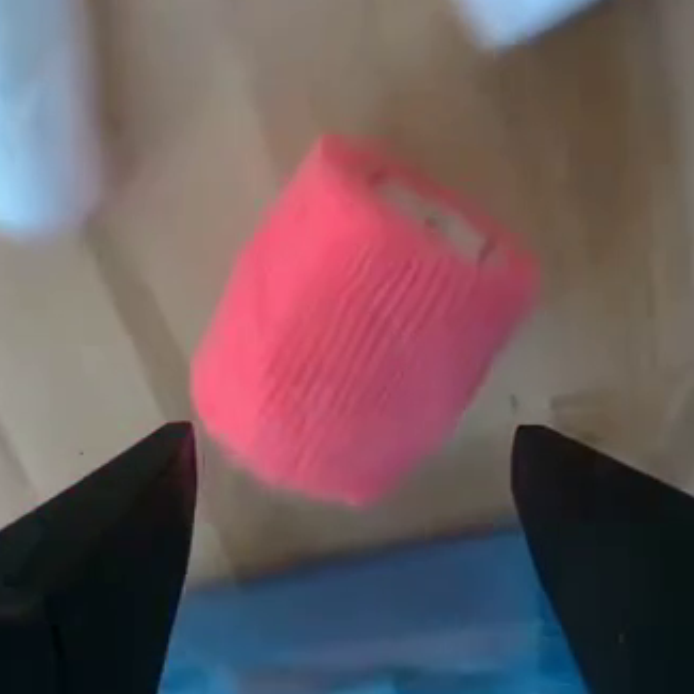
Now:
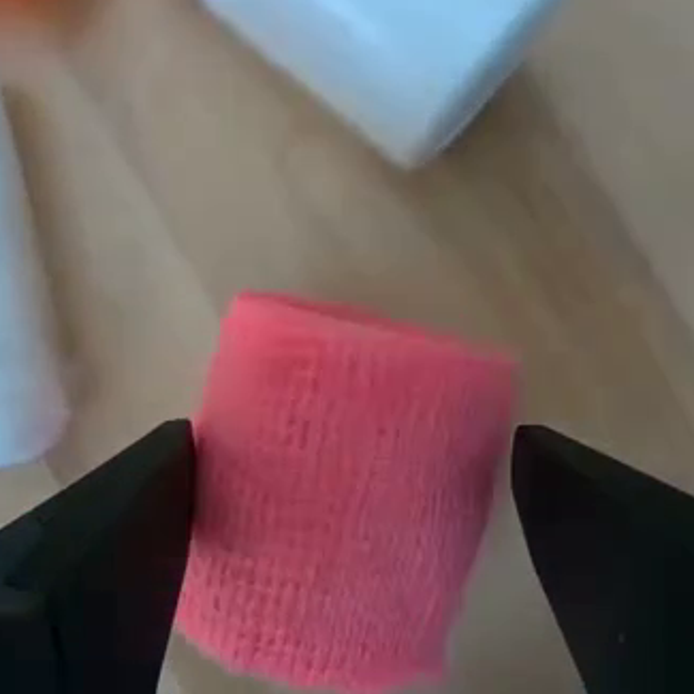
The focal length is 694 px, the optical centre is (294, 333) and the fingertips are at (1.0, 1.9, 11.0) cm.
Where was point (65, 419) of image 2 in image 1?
[104, 198]
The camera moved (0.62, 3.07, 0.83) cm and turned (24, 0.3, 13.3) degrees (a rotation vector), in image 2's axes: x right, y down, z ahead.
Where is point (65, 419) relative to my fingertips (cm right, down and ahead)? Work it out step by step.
Same point in image 1: (104, 198)
Lens distortion: small
Corrected for the turn = (104, 198) rotated by (-24, -0.3, -13.3) degrees = (104, 540)
Disparity in y = 540 - 419 = 121 px
Pixels from centre = 540 - 333 = 207 px
Depth = (focal length * move down - pixels from centre * move ahead) / disparity = (694 * 3.07 - 207 * 0.83) / 121 = (2130.58 - 171.81) / 121 = 1958.77 / 121 = 16.2 cm
Right of the camera = (x - centre x) * depth / focal length = (65 - 294) * 16.2 / 694 = -5.3 cm
Down from the camera = (y - centre y) * depth / focal length = (419 - 333) * 16.2 / 694 = 2.0 cm
From the fingertips = (right, down, depth) - fingertips = (-5.3, 2.0, 16.2) - (1.0, 1.9, 11.0) = (-6.3, 0.1, 5.2) cm
Would closing now pinch that exact spot? no
